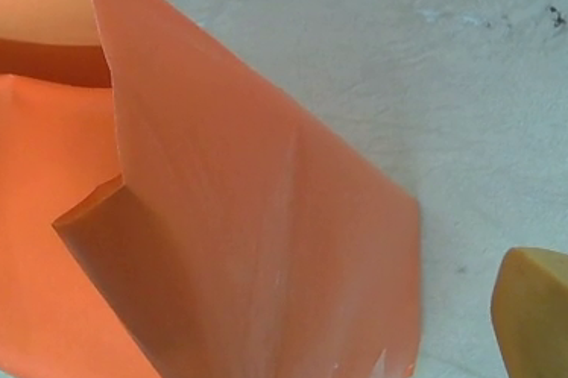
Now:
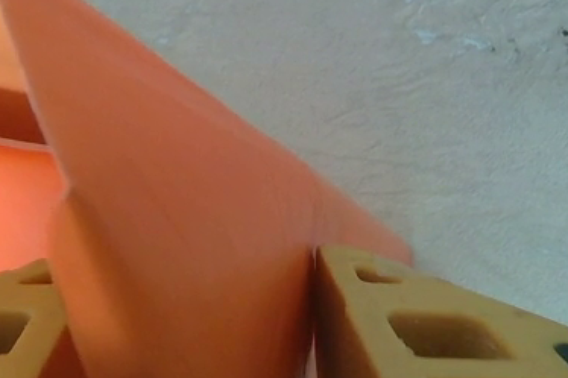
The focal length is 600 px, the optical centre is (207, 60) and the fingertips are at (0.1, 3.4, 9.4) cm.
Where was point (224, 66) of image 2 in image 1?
[254, 44]
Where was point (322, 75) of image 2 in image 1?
[339, 50]
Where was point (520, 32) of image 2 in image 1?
[512, 9]
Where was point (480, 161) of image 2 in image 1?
[475, 123]
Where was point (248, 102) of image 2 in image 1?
[275, 75]
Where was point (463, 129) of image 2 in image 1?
[461, 95]
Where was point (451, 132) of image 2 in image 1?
[450, 98]
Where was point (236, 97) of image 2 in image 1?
[265, 71]
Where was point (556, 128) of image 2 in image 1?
[542, 93]
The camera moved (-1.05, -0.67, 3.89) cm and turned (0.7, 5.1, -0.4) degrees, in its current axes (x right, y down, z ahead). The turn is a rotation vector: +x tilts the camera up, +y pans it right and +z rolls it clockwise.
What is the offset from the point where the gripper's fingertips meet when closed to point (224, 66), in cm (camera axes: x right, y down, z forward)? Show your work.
Same point in image 1: (254, 44)
Lens distortion: small
Without the rotation = (254, 44) rotated by (-0.7, -5.1, 0.4) degrees = (201, 52)
Shift in x = 201 - 224 = -23 px
Pixels from centre = 201 - 207 = -6 px
Depth = (focal length * move right - pixels from centre * move ahead) / shift = (600 * (-1.05) - (-6) * 3.89) / (-23) = (-630 - (-23.34)) / (-23) = -606.66 / (-23) = 26.4 cm
Right of the camera = (x - centre x) * depth / focal length = (224 - 207) * 26.4 / 600 = 0.7 cm
Down from the camera = (y - centre y) * depth / focal length = (66 - 60) * 26.4 / 600 = 0.3 cm
Offset = (right, down, depth) - fingertips = (0.7, 0.3, 26.4) - (0.1, 3.4, 9.4) = (0.6, -3.1, 17.0) cm
Is that point where the fingertips would close? no
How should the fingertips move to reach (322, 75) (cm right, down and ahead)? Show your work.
Same point in image 1: (339, 50)
Lens distortion: small
Without the rotation = (339, 50) rotated by (-0.7, -5.1, 0.4) degrees = (284, 58)
Shift in x = 284 - 322 = -38 px
Pixels from centre = 284 - 207 = 77 px
Depth = (focal length * move right - pixels from centre * move ahead) / shift = (600 * (-1.05) - 77 * 3.89) / (-38) = (-630 - 299.53) / (-38) = -929.53 / (-38) = 24.5 cm
Right of the camera = (x - centre x) * depth / focal length = (322 - 207) * 24.5 / 600 = 4.7 cm
Down from the camera = (y - centre y) * depth / focal length = (75 - 60) * 24.5 / 600 = 0.6 cm
Offset = (right, down, depth) - fingertips = (4.7, 0.6, 24.5) - (0.1, 3.4, 9.4) = (4.6, -2.8, 15.1) cm
Is that point where the fingertips would close? no
